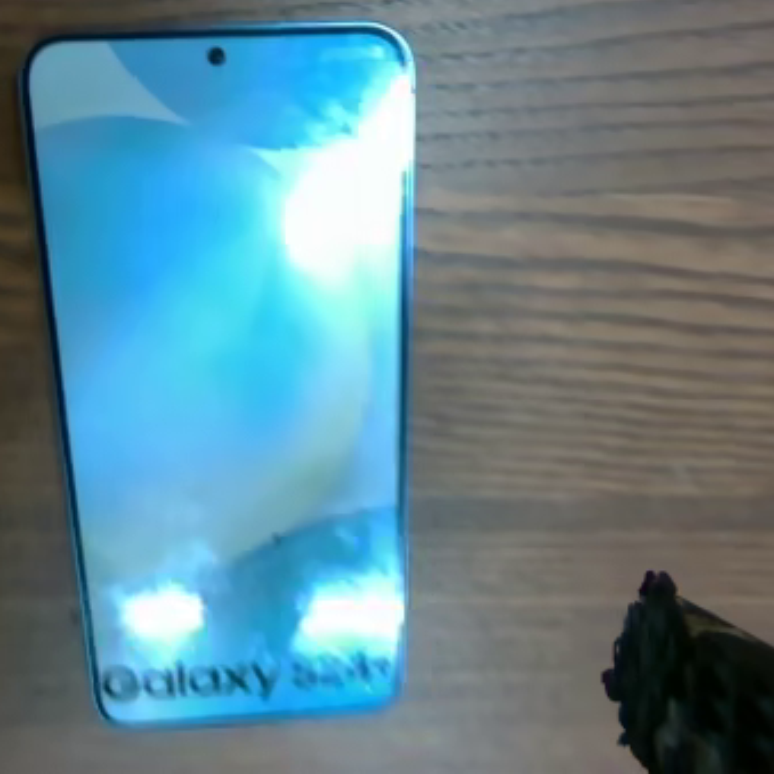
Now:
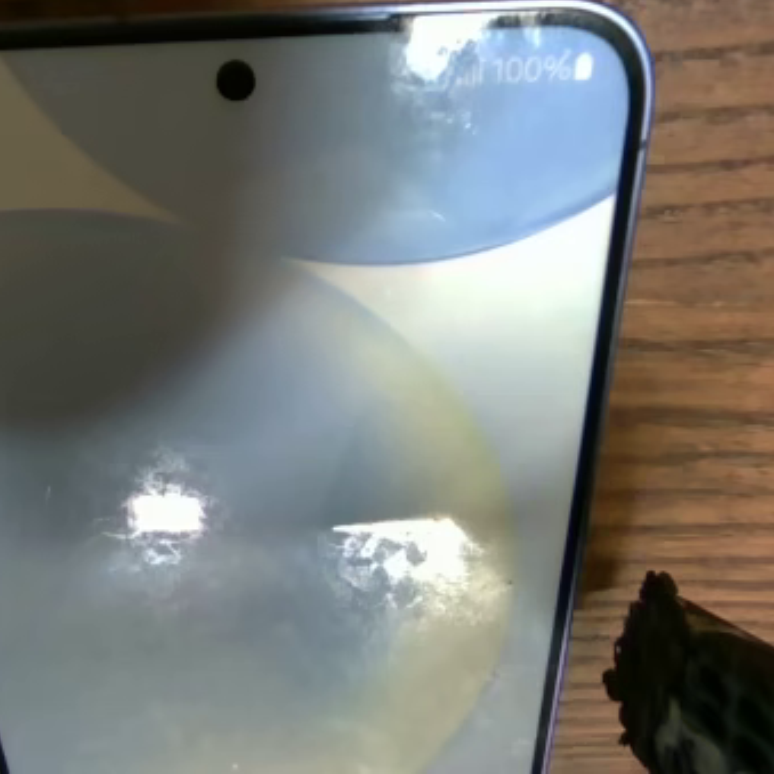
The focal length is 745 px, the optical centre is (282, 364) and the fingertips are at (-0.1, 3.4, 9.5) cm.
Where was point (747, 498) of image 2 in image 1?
[516, 319]
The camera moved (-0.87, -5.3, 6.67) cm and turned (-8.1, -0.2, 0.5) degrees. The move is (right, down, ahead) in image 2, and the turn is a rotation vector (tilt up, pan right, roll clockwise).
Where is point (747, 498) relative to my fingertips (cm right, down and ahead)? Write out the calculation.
Same point in image 1: (516, 319)
Lens distortion: small
With the camera's turn undone = (516, 319) rotated by (8.1, 0.2, -0.5) degrees = (522, 209)
Disparity in y = 209 - 498 = -289 px
Pixels from centre = 209 - 364 = -155 px
Depth = (focal length * move down - pixels from centre * move ahead) / disparity = (745 * (-5.3) - (-155) * 6.67) / (-289) = (-3948.5 - (-1033.85)) / (-289) = -2914.65 / (-289) = 10.1 cm
Right of the camera = (x - centre x) * depth / focal length = (747 - 282) * 10.1 / 745 = 6.3 cm
Down from the camera = (y - centre y) * depth / focal length = (498 - 364) * 10.1 / 745 = 1.8 cm
From the fingertips = (right, down, depth) - fingertips = (6.3, 1.8, 10.1) - (-0.1, 3.4, 9.5) = (6.4, -1.6, 0.6) cm
Would closing now pinch that exact spot? no
